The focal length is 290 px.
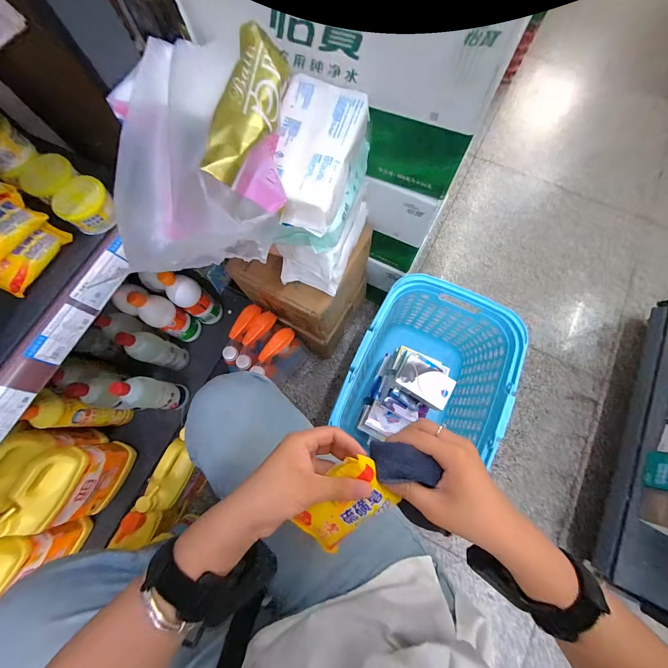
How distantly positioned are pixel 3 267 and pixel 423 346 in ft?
2.951

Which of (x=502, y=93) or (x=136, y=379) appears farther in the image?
(x=502, y=93)

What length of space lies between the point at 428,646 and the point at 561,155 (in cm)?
154.1

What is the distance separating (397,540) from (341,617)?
11.5cm

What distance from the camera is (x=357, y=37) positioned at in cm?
30.7

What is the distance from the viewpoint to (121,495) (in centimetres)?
75.4

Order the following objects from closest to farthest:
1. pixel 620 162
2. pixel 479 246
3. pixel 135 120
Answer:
1. pixel 135 120
2. pixel 479 246
3. pixel 620 162

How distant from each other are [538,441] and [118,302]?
3.628 feet

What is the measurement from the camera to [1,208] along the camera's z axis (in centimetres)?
36.1

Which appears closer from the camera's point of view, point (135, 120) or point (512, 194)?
point (135, 120)

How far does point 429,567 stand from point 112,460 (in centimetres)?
67.5

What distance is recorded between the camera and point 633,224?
105.7 centimetres

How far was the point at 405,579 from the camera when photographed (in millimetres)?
370

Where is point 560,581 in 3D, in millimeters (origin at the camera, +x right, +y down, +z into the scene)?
(185, 201, 240)

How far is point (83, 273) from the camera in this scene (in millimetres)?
406

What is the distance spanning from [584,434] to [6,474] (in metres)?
1.347

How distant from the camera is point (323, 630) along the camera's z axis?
1.092 feet

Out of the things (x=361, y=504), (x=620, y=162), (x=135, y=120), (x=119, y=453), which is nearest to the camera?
(x=361, y=504)

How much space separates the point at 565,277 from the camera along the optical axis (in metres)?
0.967

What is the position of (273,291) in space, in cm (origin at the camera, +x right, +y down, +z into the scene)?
(-11.8, -8.3, 57.5)

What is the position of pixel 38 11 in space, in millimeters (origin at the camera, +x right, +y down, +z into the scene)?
(-278, -304, 277)

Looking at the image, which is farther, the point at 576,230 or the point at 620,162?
the point at 620,162

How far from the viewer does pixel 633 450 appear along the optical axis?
72.0 centimetres
